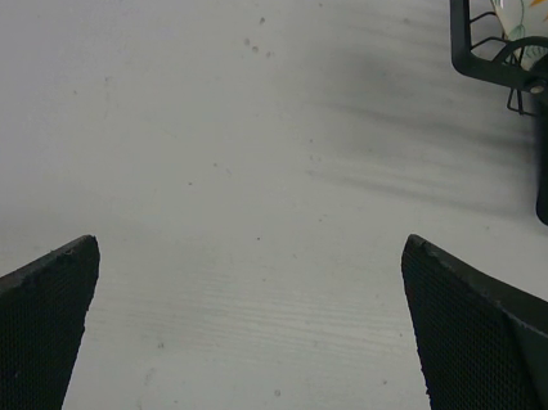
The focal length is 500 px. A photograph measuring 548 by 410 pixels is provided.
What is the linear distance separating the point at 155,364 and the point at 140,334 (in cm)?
2.3

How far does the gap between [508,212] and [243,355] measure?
0.28 meters

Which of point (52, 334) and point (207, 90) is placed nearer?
point (52, 334)

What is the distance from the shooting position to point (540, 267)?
0.46 meters

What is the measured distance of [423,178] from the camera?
0.46 m

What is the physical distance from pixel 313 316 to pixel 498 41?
0.24 m

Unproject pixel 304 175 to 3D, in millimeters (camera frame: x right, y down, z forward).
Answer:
(26, -26, 437)

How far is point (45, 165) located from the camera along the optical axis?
1.291 feet

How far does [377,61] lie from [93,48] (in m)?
0.27

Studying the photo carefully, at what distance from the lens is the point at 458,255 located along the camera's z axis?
17.38 inches

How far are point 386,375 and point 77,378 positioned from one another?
0.741 ft

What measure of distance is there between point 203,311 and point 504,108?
36.7 cm

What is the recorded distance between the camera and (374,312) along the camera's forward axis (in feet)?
1.33

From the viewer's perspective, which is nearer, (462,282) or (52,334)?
(462,282)

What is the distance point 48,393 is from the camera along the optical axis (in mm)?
121

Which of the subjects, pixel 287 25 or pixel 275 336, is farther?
pixel 287 25

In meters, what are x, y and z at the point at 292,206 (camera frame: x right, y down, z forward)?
(0.016, 0.001, 0.424)

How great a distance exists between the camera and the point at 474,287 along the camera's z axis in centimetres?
9.9

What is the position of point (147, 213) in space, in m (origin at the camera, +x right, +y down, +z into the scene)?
(-0.100, 0.007, 0.395)

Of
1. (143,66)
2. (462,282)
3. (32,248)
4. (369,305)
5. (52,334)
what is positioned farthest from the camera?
(143,66)

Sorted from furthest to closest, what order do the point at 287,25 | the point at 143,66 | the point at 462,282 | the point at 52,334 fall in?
the point at 287,25, the point at 143,66, the point at 52,334, the point at 462,282

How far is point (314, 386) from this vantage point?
376mm

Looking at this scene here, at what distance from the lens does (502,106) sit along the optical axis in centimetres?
51.3
